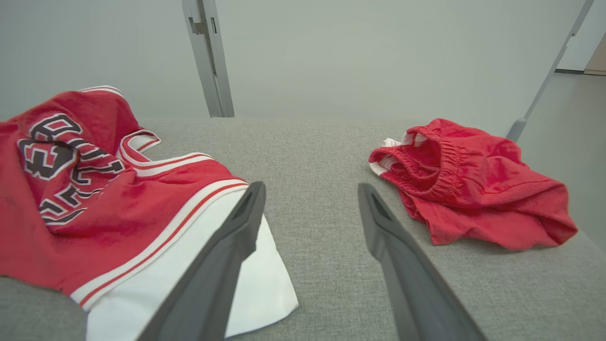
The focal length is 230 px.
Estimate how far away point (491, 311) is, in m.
0.162
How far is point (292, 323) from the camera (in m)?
0.155
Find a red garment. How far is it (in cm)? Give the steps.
Position in the image: (474, 193)
Edge pixels: (422, 126), (528, 248)
Span in pixels = sqrt((528 - 422)^2 + (248 - 126)^2) = 162 px
Actual span: about 14.7 cm
Depth = focal length * actual span / span in pixels = 230 * 14.7 / 162 = 20.9 cm
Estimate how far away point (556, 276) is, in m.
0.183
